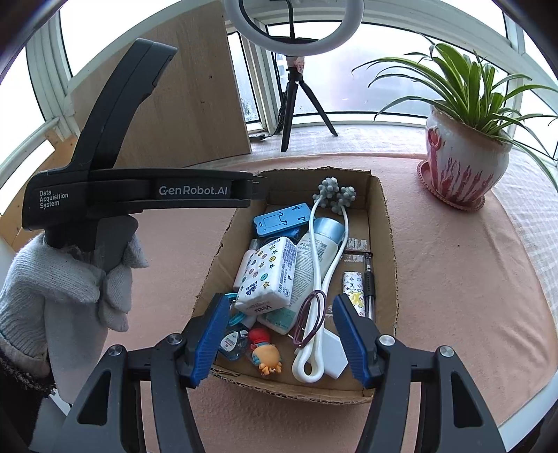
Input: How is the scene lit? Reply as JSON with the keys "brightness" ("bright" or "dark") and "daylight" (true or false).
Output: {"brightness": "bright", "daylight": true}
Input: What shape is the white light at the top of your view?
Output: A ring
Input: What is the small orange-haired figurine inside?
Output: An open cardboard box
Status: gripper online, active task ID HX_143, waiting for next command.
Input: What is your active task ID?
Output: My active task ID is HX_143.
Input: Could you tell me how far apart the star-patterned tissue pack located at (x=267, y=275) and the spot located at (x=283, y=218) really are? Use a full sentence.
Output: Measured point to point, the star-patterned tissue pack located at (x=267, y=275) and the spot located at (x=283, y=218) are 11.1 centimeters apart.
